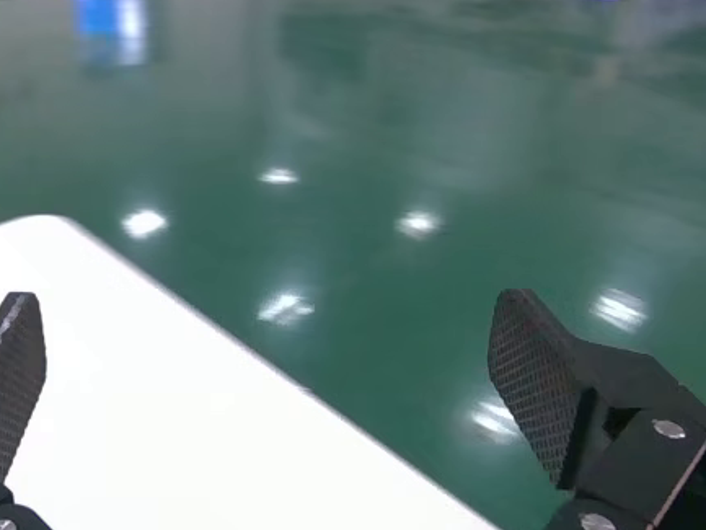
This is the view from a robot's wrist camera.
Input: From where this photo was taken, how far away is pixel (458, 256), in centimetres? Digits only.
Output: 263.4
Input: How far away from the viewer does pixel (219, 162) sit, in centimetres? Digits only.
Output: 317.8
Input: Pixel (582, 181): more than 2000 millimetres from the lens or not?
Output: Yes
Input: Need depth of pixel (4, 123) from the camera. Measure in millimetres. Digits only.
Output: 3424
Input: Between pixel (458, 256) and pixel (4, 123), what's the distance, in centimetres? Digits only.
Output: 240.2
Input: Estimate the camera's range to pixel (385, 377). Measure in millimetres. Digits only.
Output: 2094
